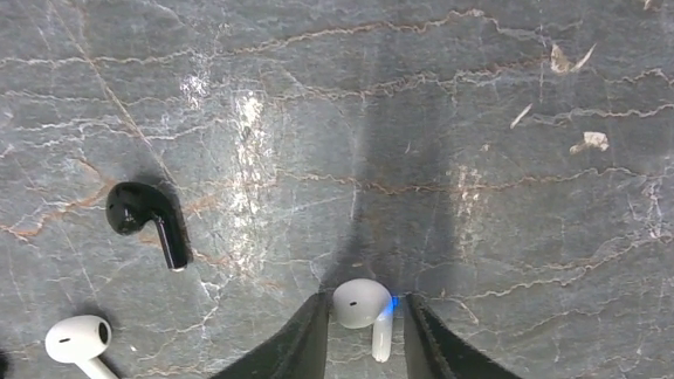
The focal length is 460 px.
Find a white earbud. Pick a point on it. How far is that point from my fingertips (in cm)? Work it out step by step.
Where the fingertips would meet: pixel (366, 305), depth ≈ 14.9 cm
White earbud: pixel (363, 302), depth ≈ 14.5 cm
Ahead = object depth − fingertip depth = 14.5 − 14.9 = -0.4 cm
Right of the fingertips ≈ -0.1 cm
Down from the fingertips ≈ -0.2 cm
Total distance = √(ahead² + right² + down²) = √((-0.4)² + (-0.1)² + (-0.2)²) = 0.5 cm
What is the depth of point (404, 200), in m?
0.141
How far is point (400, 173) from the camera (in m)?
0.138
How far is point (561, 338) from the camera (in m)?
0.154
